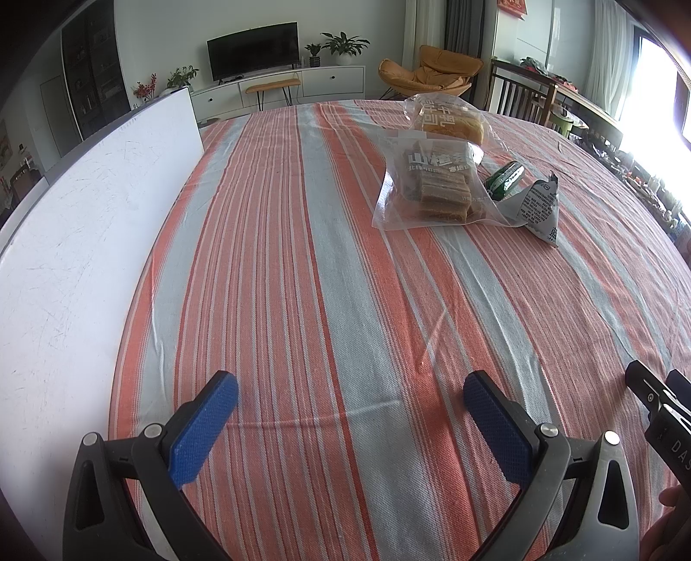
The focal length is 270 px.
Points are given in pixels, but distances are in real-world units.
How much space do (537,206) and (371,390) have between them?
0.603 feet

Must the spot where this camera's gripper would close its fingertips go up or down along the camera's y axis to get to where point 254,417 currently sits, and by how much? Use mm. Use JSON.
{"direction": "down", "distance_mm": 19}

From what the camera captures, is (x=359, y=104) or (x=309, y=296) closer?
(x=309, y=296)

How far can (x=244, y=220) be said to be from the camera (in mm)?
183

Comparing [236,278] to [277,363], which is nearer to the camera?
[277,363]

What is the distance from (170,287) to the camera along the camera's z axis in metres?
0.146

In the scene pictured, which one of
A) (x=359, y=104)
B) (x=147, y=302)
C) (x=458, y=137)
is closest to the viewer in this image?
(x=147, y=302)

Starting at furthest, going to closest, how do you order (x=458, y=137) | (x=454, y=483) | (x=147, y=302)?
(x=458, y=137) > (x=147, y=302) > (x=454, y=483)

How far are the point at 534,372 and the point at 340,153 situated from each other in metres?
0.255

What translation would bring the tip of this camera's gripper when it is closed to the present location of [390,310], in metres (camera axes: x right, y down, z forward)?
(0.021, -0.028, 0.006)

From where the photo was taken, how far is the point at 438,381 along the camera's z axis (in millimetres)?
114

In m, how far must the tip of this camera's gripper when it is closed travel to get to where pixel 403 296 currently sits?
0.047

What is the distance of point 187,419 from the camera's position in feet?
0.232

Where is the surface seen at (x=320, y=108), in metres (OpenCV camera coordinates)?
(-0.048, -0.315, 0.365)

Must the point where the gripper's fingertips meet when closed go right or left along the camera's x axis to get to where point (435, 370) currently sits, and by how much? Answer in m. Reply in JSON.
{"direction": "right", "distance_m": 0.041}

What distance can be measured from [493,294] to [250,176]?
22.9cm

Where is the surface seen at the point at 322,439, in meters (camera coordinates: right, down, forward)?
(-0.011, 0.060, 0.099)

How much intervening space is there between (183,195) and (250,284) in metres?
0.160

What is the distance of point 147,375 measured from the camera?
0.111 meters

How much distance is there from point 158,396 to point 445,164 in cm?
25.4

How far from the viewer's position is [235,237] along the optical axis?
172 millimetres

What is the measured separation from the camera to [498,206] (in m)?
0.181

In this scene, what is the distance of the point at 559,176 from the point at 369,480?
16.45 inches

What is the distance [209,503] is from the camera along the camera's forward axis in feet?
0.253

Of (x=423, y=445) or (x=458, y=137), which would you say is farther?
(x=458, y=137)

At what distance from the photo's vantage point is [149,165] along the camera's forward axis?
0.510 ft

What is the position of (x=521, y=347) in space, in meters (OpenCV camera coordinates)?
(0.094, 0.028, 0.122)
